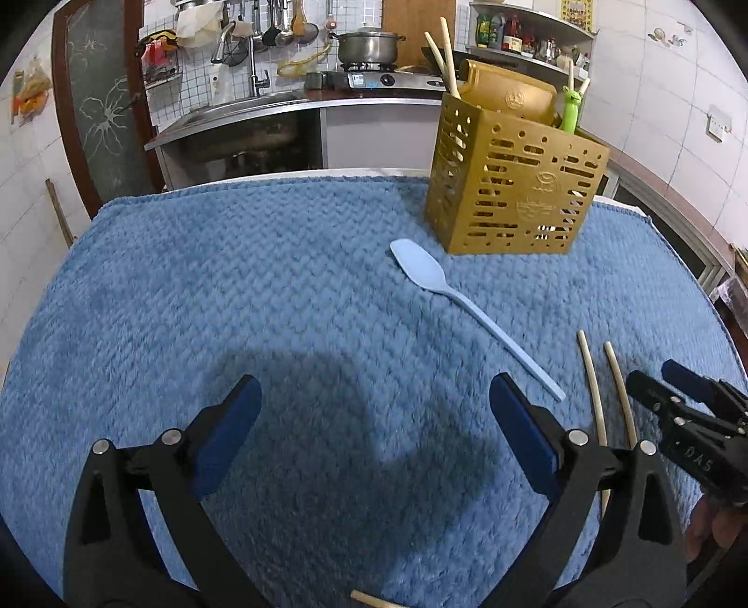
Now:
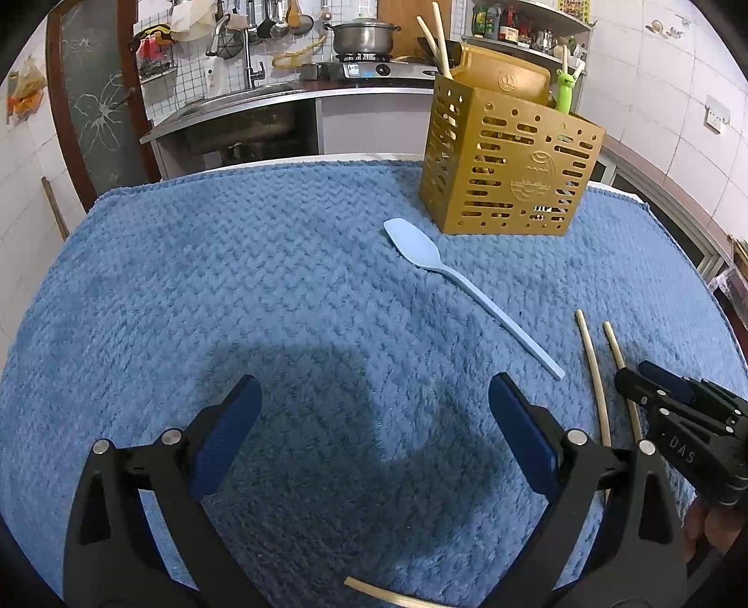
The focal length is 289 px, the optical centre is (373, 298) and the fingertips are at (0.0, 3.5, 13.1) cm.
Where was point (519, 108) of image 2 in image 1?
[526, 130]
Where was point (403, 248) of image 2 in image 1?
[409, 269]
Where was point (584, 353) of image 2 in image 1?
[585, 374]
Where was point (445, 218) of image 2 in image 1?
[450, 239]
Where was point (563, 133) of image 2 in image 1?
[569, 154]
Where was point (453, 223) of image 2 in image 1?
[459, 244]
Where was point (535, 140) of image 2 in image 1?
[541, 161]
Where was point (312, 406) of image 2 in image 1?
[319, 429]
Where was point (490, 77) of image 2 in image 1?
[497, 95]
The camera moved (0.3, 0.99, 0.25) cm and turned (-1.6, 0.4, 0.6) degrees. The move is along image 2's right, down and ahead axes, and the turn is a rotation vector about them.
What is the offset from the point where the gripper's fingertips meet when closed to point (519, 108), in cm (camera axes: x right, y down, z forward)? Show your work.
Same point in image 1: (526, 130)
Lens distortion: too large to triangulate
Estimated depth ≈ 15.5 cm
Right of the camera ≈ 10.5 cm
Down from the camera ≈ -13.6 cm
From the fingertips = (right, down, depth) - fingertips = (10.5, -13.6, 15.5) - (0.0, 3.5, 13.1) = (10.5, -17.1, 2.4) cm
Between the fingers? no
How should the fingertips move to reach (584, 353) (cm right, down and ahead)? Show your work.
Same point in image 1: (585, 374)
Lens distortion: too large to triangulate
Estimated depth ≈ 16.5 cm
Right of the camera ≈ 15.2 cm
Down from the camera ≈ 4.0 cm
From the fingertips = (right, down, depth) - fingertips = (15.2, 4.0, 16.5) - (0.0, 3.5, 13.1) = (15.2, 0.5, 3.4) cm
Between the fingers? no
